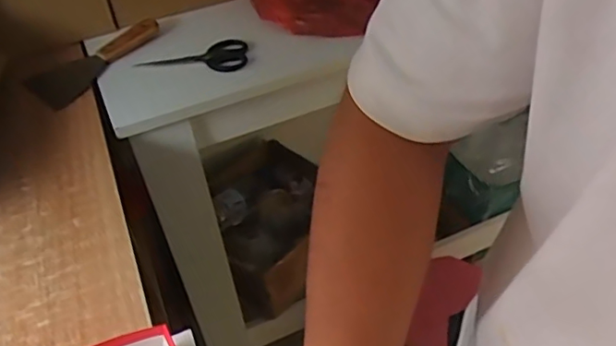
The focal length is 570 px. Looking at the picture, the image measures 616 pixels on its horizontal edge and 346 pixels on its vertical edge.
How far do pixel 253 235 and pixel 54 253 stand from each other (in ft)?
2.332

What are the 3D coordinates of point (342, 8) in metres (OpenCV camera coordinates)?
(0.048, -0.232, 0.817)

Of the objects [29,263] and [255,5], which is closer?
[29,263]

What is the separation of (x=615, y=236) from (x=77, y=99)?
643 millimetres

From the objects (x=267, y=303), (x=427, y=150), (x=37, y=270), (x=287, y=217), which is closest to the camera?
(x=427, y=150)

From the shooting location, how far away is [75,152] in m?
0.643

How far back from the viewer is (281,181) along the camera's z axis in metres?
1.314

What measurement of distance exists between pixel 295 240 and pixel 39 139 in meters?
0.712

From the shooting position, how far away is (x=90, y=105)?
2.276 ft

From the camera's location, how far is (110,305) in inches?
19.75

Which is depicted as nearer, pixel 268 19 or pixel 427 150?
pixel 427 150

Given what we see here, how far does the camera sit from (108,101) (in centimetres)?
71.5

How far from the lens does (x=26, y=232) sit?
56.6 centimetres

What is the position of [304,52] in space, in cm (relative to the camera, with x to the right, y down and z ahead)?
(-0.5, -16.7, 79.6)

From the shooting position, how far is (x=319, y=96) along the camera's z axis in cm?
82.0

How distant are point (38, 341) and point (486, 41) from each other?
0.426 meters

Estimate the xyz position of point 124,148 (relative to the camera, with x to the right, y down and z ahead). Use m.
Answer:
(-0.229, -0.031, 0.715)

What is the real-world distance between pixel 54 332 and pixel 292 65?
45.2cm

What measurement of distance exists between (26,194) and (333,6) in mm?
470

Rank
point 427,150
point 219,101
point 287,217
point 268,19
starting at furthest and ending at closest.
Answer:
point 287,217, point 268,19, point 219,101, point 427,150

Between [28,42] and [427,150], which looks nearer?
[427,150]

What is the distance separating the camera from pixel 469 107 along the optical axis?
30.0 centimetres

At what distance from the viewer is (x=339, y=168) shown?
0.333 meters
